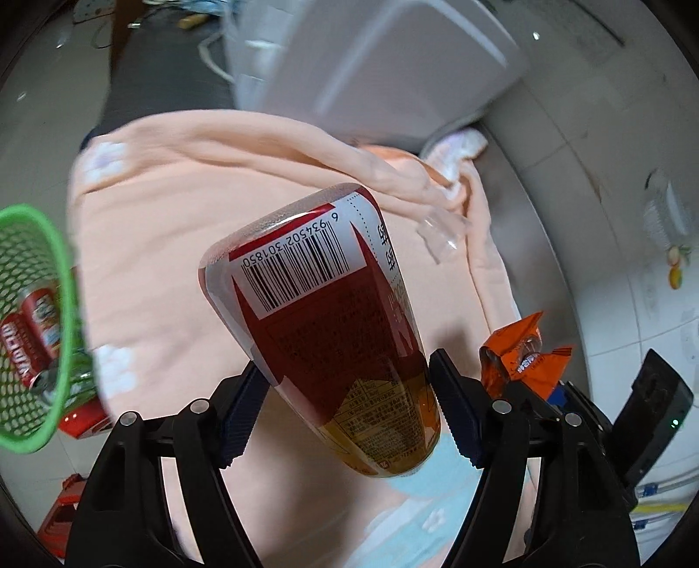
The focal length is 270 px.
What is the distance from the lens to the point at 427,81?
0.219 meters

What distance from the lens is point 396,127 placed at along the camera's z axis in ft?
0.954

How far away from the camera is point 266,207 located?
0.217 meters

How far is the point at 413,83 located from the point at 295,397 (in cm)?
29.0

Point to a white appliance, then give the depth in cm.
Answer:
(380, 66), 18.4 cm

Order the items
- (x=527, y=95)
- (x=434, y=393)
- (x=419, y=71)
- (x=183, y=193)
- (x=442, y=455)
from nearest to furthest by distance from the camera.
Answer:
(x=434, y=393), (x=183, y=193), (x=419, y=71), (x=442, y=455), (x=527, y=95)

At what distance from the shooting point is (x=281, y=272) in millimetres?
69

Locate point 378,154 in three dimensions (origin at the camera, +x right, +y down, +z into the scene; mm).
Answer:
(29, -141, 272)

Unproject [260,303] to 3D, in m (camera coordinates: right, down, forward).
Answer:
(-0.025, 0.006, 0.071)

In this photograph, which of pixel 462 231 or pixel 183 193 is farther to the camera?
pixel 462 231

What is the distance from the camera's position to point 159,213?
0.165 meters

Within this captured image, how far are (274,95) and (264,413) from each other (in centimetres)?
25.3

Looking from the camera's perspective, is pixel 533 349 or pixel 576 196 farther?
pixel 576 196

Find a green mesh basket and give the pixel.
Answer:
(48, 271)

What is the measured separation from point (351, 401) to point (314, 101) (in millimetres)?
244

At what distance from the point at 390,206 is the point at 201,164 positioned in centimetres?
20.3

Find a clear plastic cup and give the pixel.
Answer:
(441, 236)

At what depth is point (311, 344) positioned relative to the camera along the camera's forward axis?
0.078 meters

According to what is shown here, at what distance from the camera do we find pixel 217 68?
24.1 centimetres

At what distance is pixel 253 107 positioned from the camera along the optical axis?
0.195m

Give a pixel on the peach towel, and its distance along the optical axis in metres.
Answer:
(174, 244), 0.166 metres
